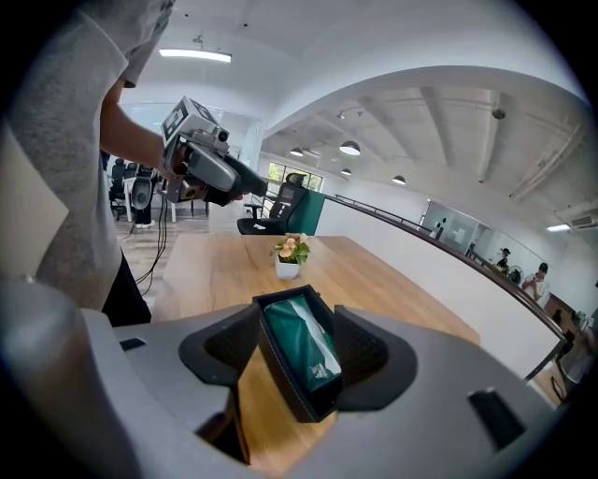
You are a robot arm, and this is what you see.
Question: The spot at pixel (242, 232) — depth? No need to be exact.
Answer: It's 148 centimetres away.

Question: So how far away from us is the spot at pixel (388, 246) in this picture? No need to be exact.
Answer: It's roughly 76 centimetres from the lens.

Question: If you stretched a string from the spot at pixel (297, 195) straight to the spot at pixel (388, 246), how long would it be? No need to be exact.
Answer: About 110 centimetres apart.

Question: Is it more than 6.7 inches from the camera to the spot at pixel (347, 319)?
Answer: No

